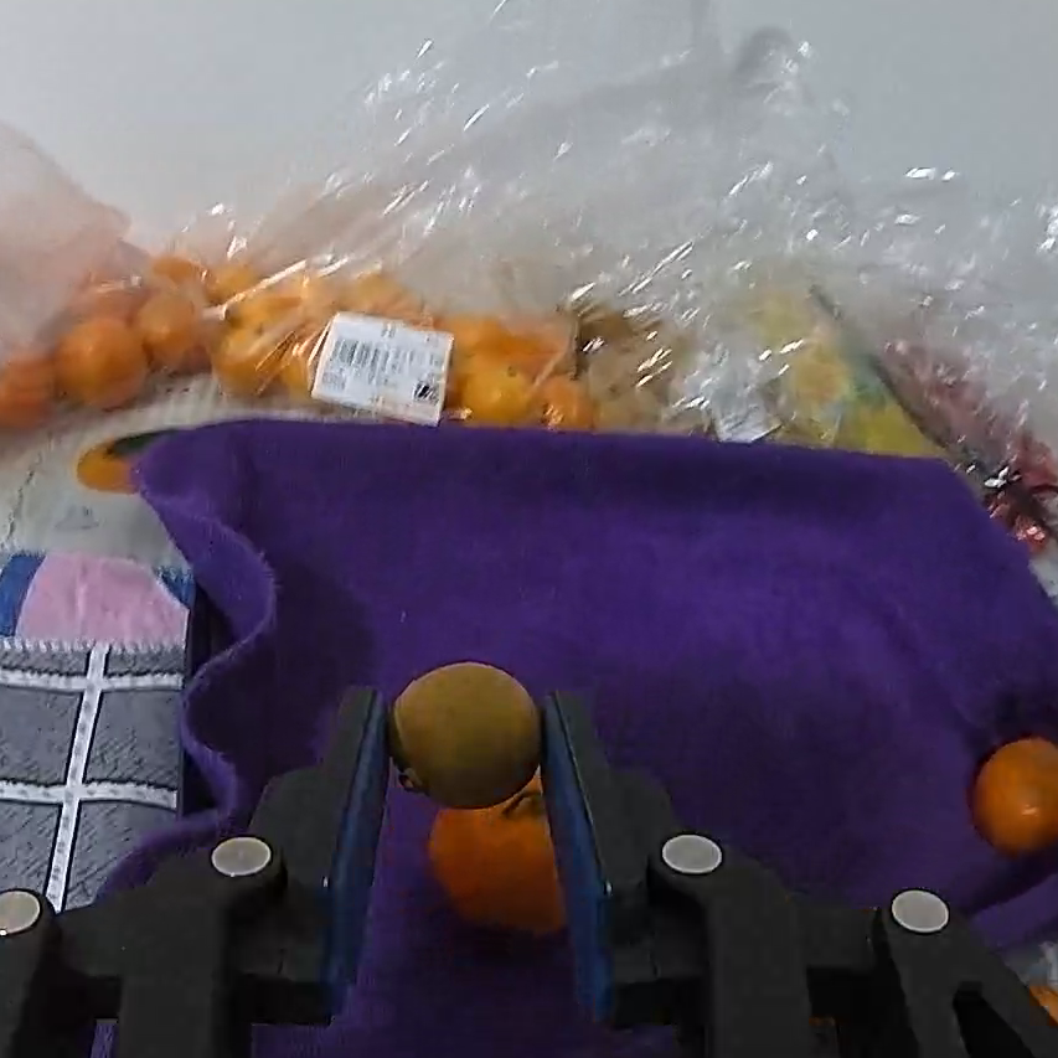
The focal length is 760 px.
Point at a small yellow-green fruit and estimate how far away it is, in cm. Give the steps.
Pixel: (463, 722)
Edges: (465, 662), (465, 808)
Size in pixels = 808 − 662 = 146 px
Actual size ≈ 2.2 cm
Depth = focal length × actual size ÷ size in pixels = 760 × 2.2 ÷ 146 = 11.5 cm
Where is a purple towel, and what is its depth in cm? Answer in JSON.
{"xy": [808, 639], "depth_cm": 26.2}
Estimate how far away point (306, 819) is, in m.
0.084
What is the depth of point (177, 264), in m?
0.334
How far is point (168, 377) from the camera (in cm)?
32.8
